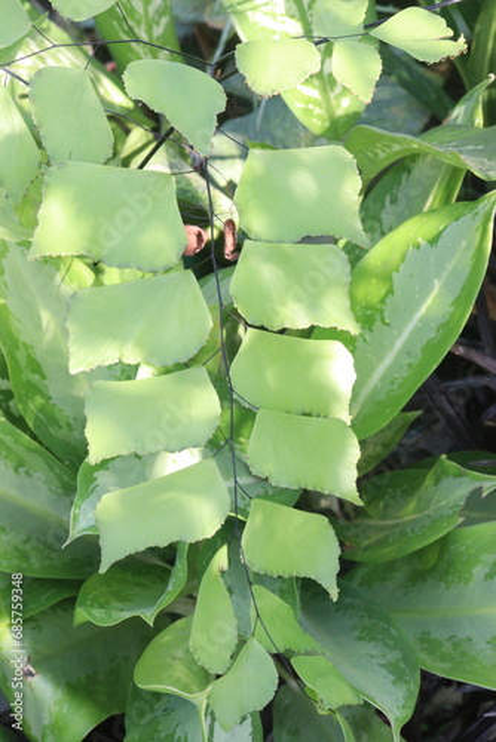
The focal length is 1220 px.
Of the surface at (395, 391) and the trapezoid-shaped leaflet @ (110, 217), the more remote from the camera is the surface at (395, 391).
The surface at (91, 107) has a depth from the camera of 43.6 cm.
The camera is separated from the surface at (421, 20) by 45.3 cm.
The surface at (155, 340) has a depth from the camera of 42.1 cm.
The real-world distance between the trapezoid-shaped leaflet @ (110, 217) and the surface at (395, 391) is approximately 17.3 cm.
